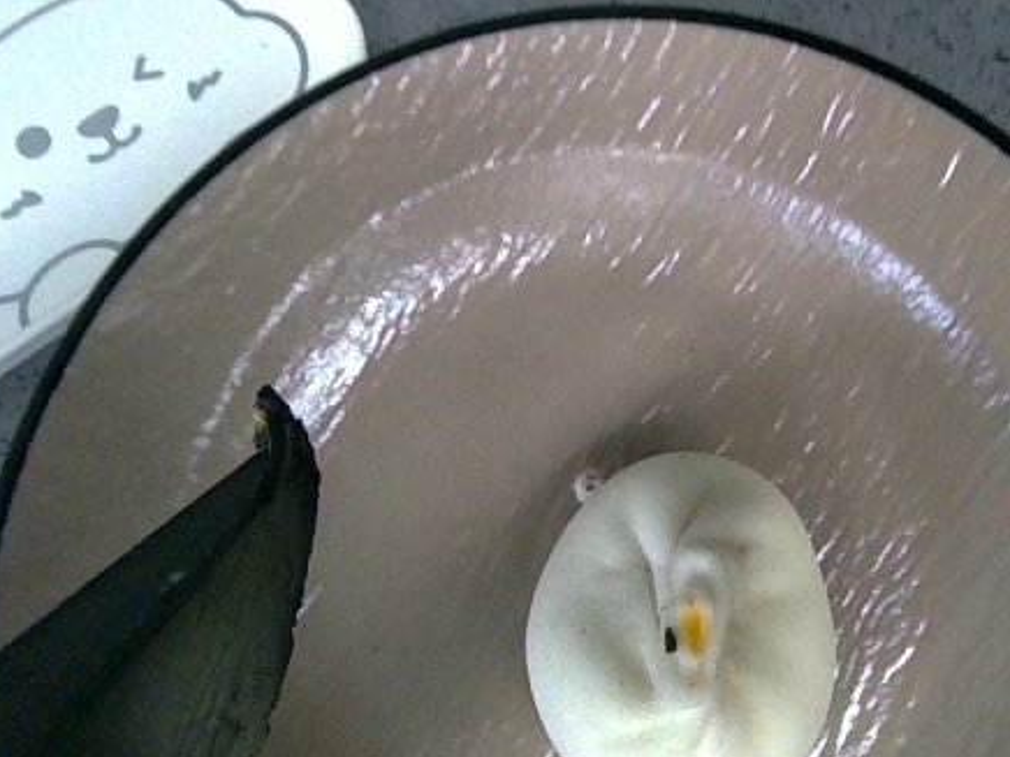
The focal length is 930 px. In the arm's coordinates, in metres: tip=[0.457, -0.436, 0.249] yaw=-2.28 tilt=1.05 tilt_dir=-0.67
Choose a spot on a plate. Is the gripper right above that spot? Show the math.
Plate: at (545, 251)
Where the gripper would land: (674, 567)
Gap right in the image ≈ -0.024 m
Gap up in the image ≈ 0.066 m
Image right, in the arm's axes = (cos(yaw), sin(yaw)) = (cos(-2.28), sin(-2.28)) = (-0.651, -0.759)
Image up, in the arm's axes = (-sin(yaw), cos(yaw)) = (0.759, -0.651)
Move = gap right * image right + gap up * image up = -0.024 * (-0.651, -0.759) + 0.066 * (0.759, -0.651) = (0.066, -0.025) m
Target = tip + move = (0.457, -0.436) + (0.066, -0.025) = (0.523, -0.461) m
Distance to move = sqrt(0.066^2 + (-0.025)^2) = 0.071 m
Lined up (within 0.02 m)? 0.071 >= 0.02, so no
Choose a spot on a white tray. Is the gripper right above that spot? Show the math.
White tray: at (91, 8)
Where the gripper would land: (674, 567)
Gap right in the image ≈ -0.150 m
Gap up in the image ≈ 0.150 m
Image right, in the arm's axes = (cos(yaw), sin(yaw)) = (cos(-2.28), sin(-2.28)) = (-0.651, -0.759)
Image up, in the arm's axes = (-sin(yaw), cos(yaw)) = (0.759, -0.651)
Move = gap right * image right + gap up * image up = -0.150 * (-0.651, -0.759) + 0.150 * (0.759, -0.651) = (0.211, 0.016) m
Target = tip + move = (0.457, -0.436) + (0.211, 0.016) = (0.668, -0.420) m
Distance to move = sqrt(0.211^2 + 0.016^2) = 0.212 m
Lined up (within 0.02 m)? 0.212 >= 0.02, so no
